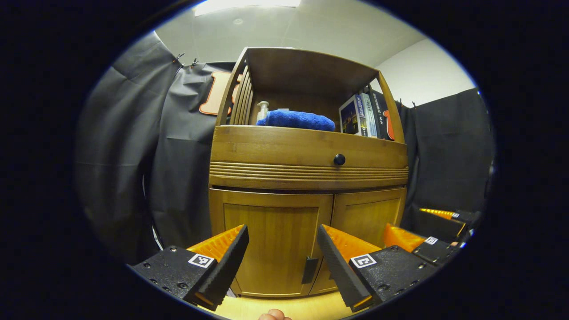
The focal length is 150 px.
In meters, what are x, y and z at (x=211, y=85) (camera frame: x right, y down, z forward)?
(-0.416, -0.483, 0.606)

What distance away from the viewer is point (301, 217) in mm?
279

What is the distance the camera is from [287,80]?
0.578 m

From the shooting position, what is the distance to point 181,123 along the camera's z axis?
1.697ft

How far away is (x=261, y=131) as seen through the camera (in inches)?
11.08

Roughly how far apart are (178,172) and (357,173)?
662 mm

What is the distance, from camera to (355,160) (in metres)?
0.293

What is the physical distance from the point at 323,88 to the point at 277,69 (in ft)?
0.847

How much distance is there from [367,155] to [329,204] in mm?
157

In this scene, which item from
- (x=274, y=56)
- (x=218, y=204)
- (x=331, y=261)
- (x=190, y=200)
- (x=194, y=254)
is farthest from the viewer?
(x=190, y=200)

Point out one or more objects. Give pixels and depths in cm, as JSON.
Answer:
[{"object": "blue towel", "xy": [297, 120], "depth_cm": 32.2}, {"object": "cabinet", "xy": [306, 151], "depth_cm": 28.5}]

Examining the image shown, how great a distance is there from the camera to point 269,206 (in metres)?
0.271

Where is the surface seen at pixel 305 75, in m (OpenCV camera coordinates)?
(0.087, -0.441, 0.533)

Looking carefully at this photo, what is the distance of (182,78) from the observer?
51.3 centimetres

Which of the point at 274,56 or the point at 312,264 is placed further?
the point at 274,56

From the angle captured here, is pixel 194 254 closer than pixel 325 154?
Yes

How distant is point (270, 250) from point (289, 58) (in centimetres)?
72.3

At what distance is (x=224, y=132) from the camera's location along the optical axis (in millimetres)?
275
